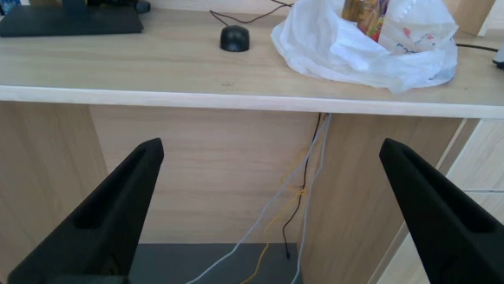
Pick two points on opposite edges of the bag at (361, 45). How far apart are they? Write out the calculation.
Actual span ~ 27.9 cm
Endpoints: (275, 45), (454, 45)
Apparent span = 454 - 275 = 179 px
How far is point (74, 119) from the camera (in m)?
0.763
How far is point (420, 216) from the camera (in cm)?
10.3
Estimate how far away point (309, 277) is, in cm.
108.2
